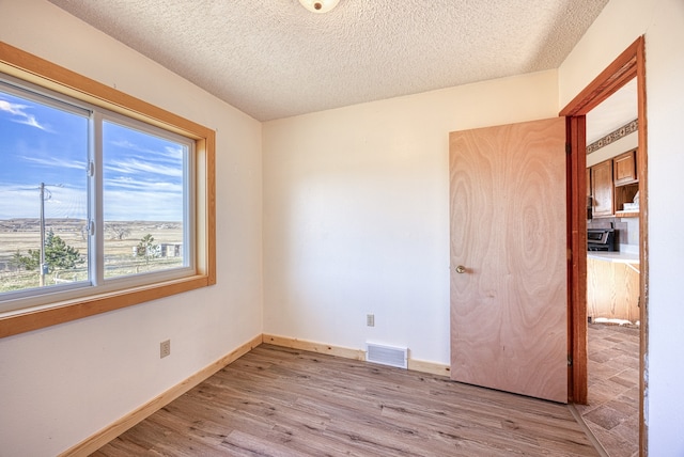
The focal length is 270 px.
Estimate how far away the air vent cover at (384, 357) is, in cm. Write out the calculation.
Endpoints: (365, 352), (408, 358)
Real size ≈ 39.7 cm
Size in pixels = √((408 − 365)² + (358 − 352)²) = 43 px
Depth = focal length × real size ÷ size in pixels = 270 × 39.7 ÷ 43 = 249.3 cm
